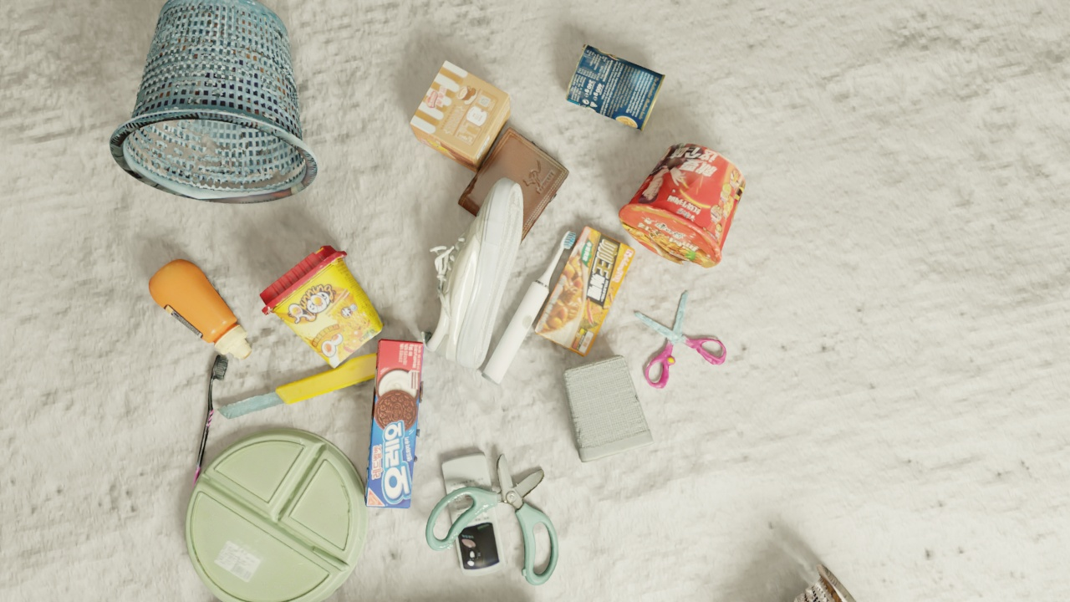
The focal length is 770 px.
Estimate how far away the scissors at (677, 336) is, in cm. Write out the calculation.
Edge pixels: (643, 376), (724, 344)
Physical span parallel to the image plane ≈ 11.3 cm
Span in the image = sqrt((724 - 643)^2 + (376 - 344)^2) = 87 px
Distance from the camera = focal length * physical span / span in the image = 770 * 11.3 / 87 = 100.0 cm
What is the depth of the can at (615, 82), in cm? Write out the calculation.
Edge pixels: (574, 71), (654, 104)
Physical span parallel to the image plane ≈ 11.1 cm
Span in the image = sqrt((654 - 574)^2 + (104 - 71)^2) = 87 px
Distance from the camera = focal length * physical span / span in the image = 770 * 11.1 / 87 = 98.2 cm
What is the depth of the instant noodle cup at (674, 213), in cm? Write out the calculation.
Edge pixels: (728, 160), (655, 253)
Physical span parallel to the image plane ≈ 14.7 cm
Span in the image = sqrt((728 - 655)^2 + (253 - 160)^2) = 118 px
Distance from the camera = focal length * physical span / span in the image = 770 * 14.7 / 118 = 95.9 cm
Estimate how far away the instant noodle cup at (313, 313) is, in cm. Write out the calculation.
Edge pixels: (293, 267), (358, 349)
Physical span parallel to the image plane ≈ 13.0 cm
Span in the image = sqrt((358 - 293)^2 + (349 - 267)^2) = 105 px
Distance from the camera = focal length * physical span / span in the image = 770 * 13.0 / 105 = 95.3 cm
